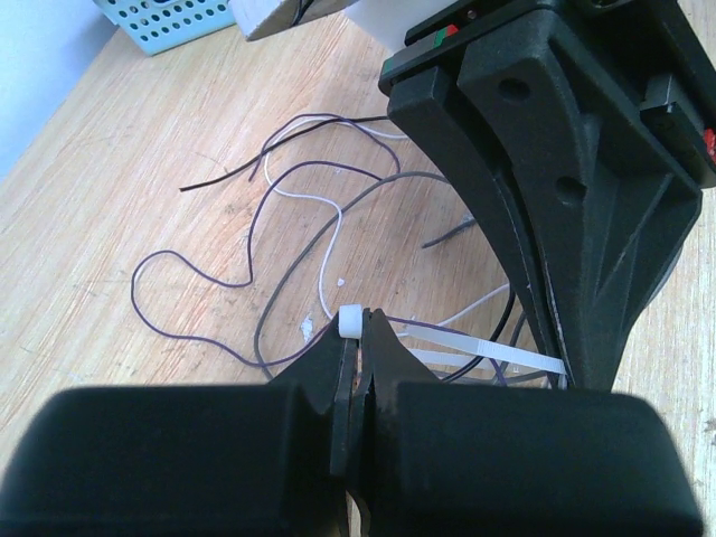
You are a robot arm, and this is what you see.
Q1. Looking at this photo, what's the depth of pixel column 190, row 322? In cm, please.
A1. 30.1 centimeters

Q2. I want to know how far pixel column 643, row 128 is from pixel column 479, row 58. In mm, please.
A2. 53 millimeters

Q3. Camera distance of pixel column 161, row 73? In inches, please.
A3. 19.1 inches

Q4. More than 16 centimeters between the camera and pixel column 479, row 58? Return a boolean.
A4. false

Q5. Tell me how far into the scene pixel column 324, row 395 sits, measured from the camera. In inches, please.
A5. 2.9 inches

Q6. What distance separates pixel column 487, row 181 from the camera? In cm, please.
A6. 13.3 centimeters

